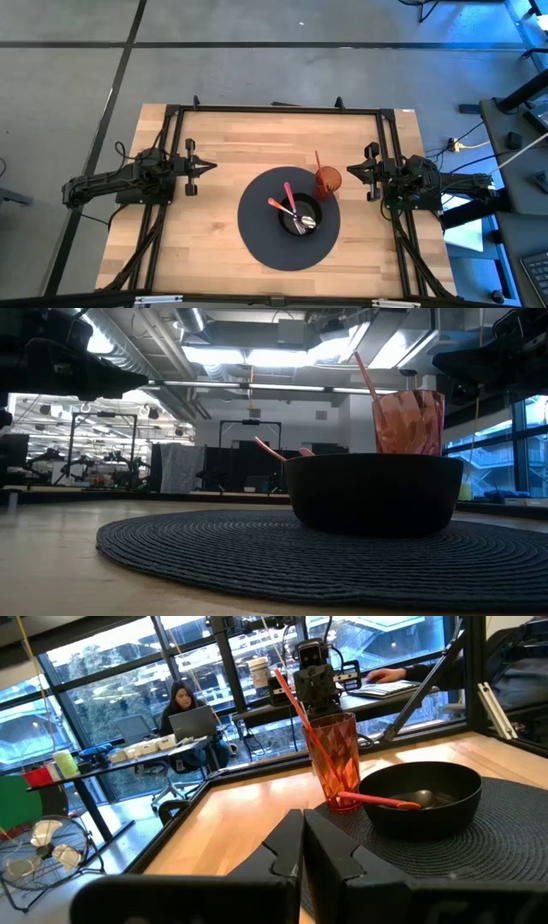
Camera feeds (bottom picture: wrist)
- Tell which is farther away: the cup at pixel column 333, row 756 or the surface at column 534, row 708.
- The surface at column 534, row 708.
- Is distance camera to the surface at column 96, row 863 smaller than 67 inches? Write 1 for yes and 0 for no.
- 0
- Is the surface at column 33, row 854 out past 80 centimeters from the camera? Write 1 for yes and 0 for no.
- 1
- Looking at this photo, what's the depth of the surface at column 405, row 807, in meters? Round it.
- About 0.36 meters.
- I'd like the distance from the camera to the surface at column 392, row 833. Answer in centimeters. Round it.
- About 37 centimeters.
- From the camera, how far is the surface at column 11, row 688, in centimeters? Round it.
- About 316 centimeters.
